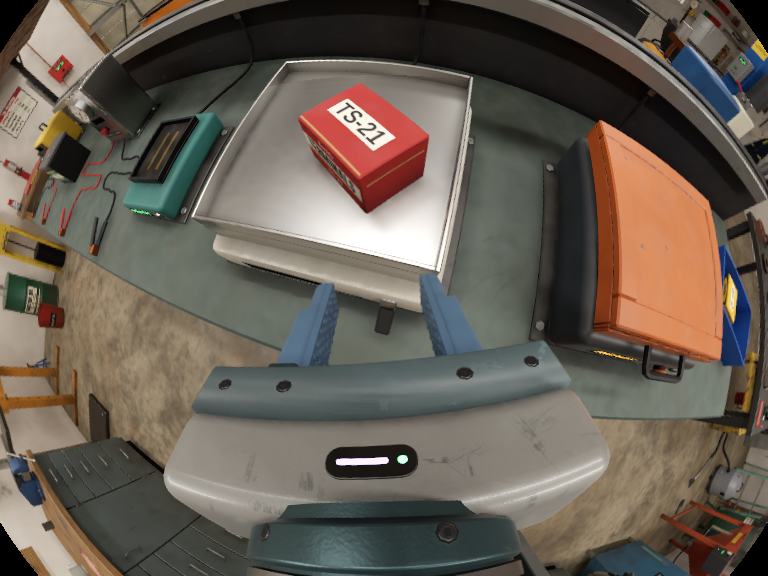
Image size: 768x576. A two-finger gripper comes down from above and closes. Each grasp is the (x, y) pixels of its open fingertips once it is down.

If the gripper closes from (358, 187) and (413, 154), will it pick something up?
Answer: No

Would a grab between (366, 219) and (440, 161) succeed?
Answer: No

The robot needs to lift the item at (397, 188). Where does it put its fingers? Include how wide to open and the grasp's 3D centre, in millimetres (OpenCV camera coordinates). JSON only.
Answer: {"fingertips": [[339, 198], [429, 146]], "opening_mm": 88, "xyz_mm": [2, -94, 201]}

